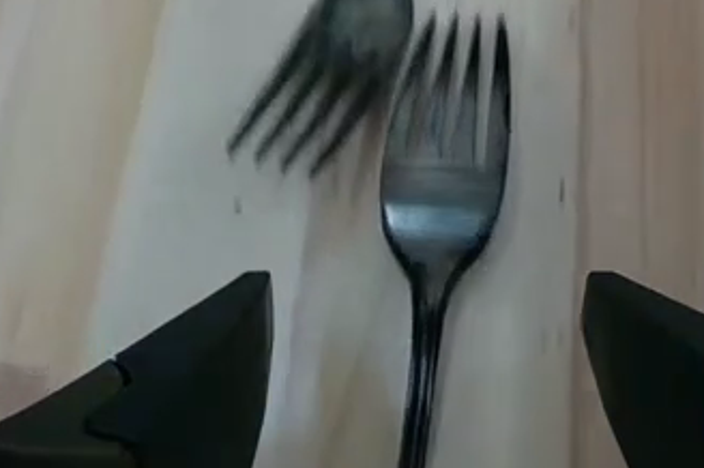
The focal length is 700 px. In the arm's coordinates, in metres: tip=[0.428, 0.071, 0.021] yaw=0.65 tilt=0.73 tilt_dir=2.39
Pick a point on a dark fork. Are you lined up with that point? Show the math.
Dark fork: pixel (434, 222)
Spot straight below the gripper: (438, 327)
Gap right in the image: about 0.000 m
Gap up in the image: about 0.019 m
Image right, in the arm's axes = (cos(yaw), sin(yaw)) = (cos(0.65), sin(0.65)) = (0.796, 0.605)
Image up, in the arm's axes = (-sin(yaw), cos(yaw)) = (-0.605, 0.796)
Move = gap right * image right + gap up * image up = 0.000 * (0.796, 0.605) + 0.019 * (-0.605, 0.796) = (-0.011, 0.015) m
Target = tip + move = (0.428, 0.071) + (-0.011, 0.015) = (0.417, 0.086) m
Distance to move = sqrt((-0.011)^2 + 0.015^2) = 0.019 m
Lined up (within 0.02 m)? 0.019 < 0.02, so yes
